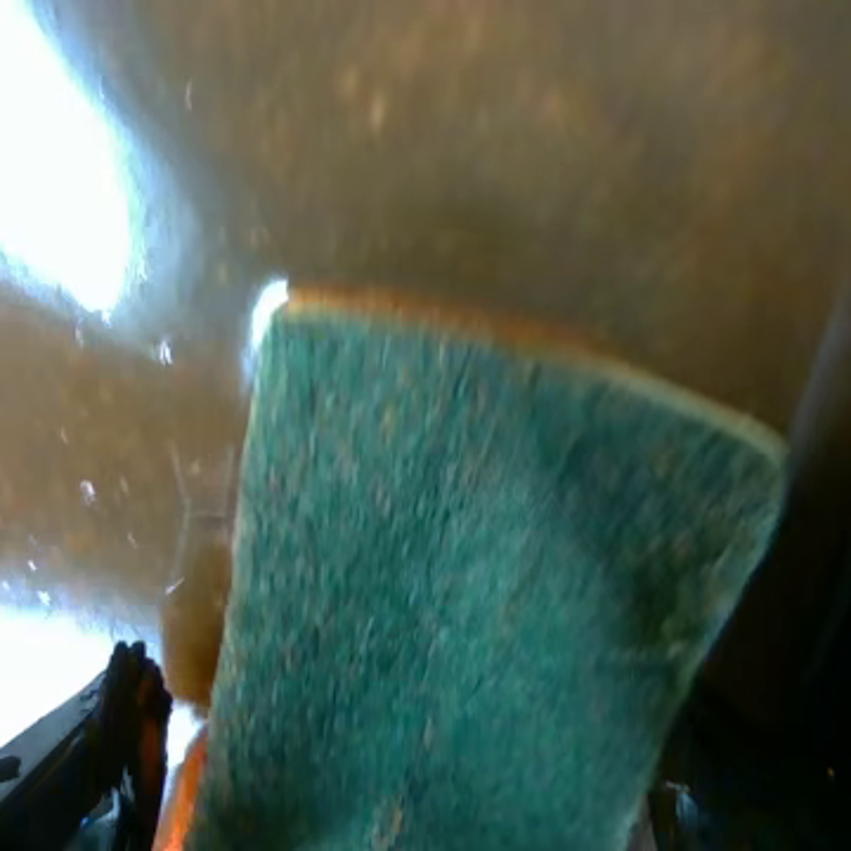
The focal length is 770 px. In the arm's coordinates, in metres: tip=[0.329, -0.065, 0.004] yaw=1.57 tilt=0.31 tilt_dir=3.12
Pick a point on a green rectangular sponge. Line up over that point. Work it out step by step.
Green rectangular sponge: pixel (471, 589)
Where the gripper would land: (397, 699)
Error right in the picture ≈ 0.008 m
Error up in the picture ≈ 0.019 m
Picture right, in the arm's axes = (cos(yaw), sin(yaw)) = (cos(1.57), sin(1.57)) = (0.001, 1.000)
Picture up, in the arm's axes = (-sin(yaw), cos(yaw)) = (-1.000, 0.001)
Move = error right * picture right + error up * picture up = 0.008 * (0.001, 1.000) + 0.019 * (-1.000, 0.001) = (-0.019, 0.008) m
Goal = tip + move = (0.329, -0.065) + (-0.019, 0.008) = (0.310, -0.057) m
Distance to move = sqrt((-0.019)^2 + 0.008^2) = 0.021 m
Already lined up (within 0.02 m)? 0.021 >= 0.02, so no
